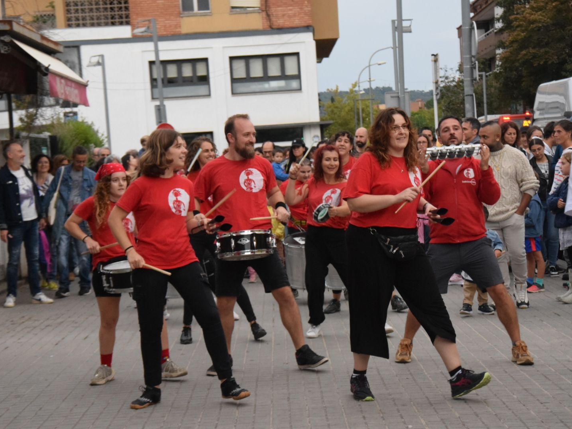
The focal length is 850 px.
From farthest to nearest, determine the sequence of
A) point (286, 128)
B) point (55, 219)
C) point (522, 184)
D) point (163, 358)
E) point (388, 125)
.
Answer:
point (286, 128) → point (55, 219) → point (522, 184) → point (163, 358) → point (388, 125)

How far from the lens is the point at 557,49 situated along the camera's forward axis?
131 feet

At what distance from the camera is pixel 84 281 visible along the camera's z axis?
12.3 m

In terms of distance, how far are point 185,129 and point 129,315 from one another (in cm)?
2875

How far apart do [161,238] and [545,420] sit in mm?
2808

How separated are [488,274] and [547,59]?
36090 millimetres

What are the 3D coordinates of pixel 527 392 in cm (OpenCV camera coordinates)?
(168, 124, 589)

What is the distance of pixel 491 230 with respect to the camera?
30.2 feet

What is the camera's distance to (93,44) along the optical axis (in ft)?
127

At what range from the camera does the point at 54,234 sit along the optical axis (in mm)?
12616

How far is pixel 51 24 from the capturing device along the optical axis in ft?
45.7

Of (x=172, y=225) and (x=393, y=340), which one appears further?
(x=393, y=340)

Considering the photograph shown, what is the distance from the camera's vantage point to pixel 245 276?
13.7 metres

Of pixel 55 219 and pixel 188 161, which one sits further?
pixel 55 219

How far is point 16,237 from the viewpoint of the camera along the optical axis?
445 inches

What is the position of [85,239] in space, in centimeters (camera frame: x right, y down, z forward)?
(-162, 20, 684)

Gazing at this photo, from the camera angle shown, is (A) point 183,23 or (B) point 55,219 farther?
(A) point 183,23

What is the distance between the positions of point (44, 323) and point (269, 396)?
4.72 metres

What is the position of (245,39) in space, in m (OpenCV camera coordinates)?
(-1.82, -7.89, 38.28)

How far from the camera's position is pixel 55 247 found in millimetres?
12561

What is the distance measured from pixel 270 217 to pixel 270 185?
491 millimetres

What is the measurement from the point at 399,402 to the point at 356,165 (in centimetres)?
166

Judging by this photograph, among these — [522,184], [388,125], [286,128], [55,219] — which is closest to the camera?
[388,125]
